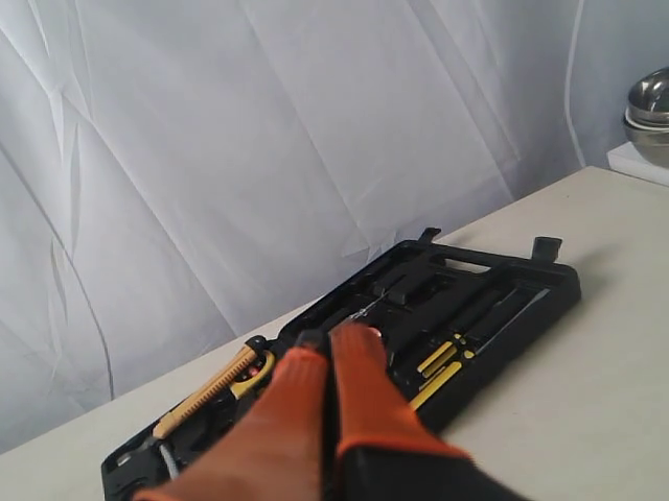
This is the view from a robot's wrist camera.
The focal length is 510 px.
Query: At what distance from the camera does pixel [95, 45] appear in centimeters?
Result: 61.4
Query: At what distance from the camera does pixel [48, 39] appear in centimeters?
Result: 60.8
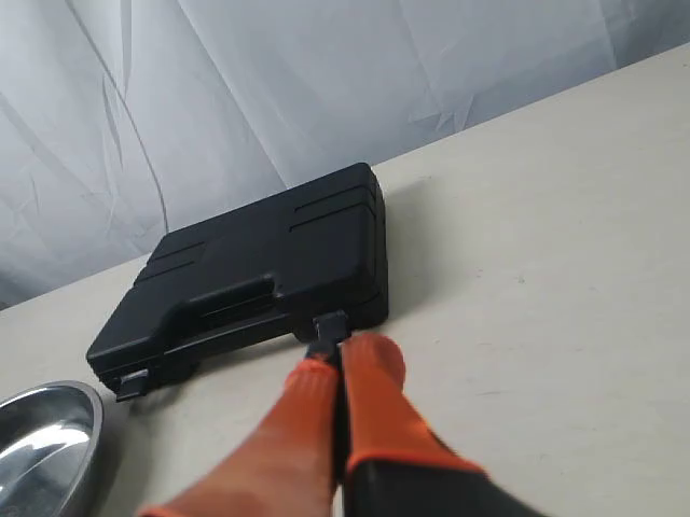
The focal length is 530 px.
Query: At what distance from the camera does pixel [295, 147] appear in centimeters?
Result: 72.8
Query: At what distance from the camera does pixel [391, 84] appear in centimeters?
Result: 67.9
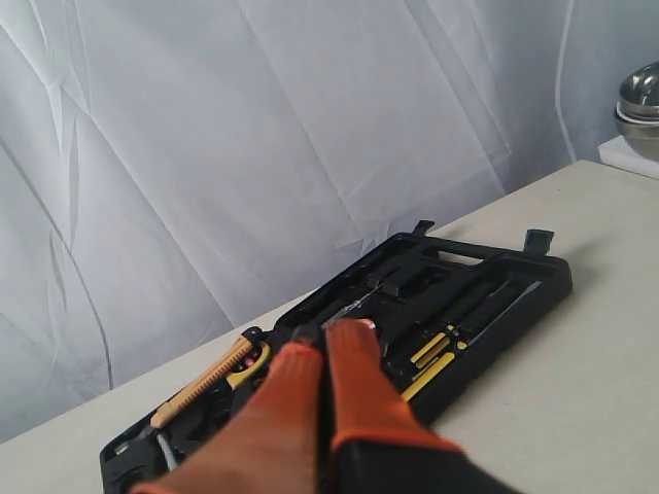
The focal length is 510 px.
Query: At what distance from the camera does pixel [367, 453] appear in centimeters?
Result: 6.8
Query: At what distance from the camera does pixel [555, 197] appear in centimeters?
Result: 61.8
